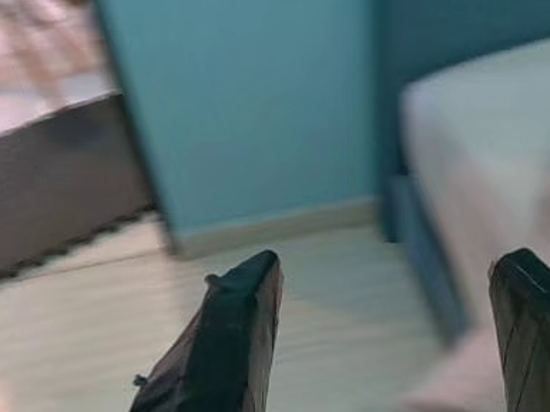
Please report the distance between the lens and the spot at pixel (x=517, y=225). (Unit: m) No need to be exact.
0.58 metres.
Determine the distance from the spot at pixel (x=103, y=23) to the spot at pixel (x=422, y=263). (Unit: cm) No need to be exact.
62 centimetres
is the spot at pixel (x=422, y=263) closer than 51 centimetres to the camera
No.
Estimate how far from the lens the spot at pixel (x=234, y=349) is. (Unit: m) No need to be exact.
It's roughly 0.07 metres from the lens.
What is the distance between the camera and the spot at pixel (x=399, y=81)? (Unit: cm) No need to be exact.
Depth: 92 centimetres.
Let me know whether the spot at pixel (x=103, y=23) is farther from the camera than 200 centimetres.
No.
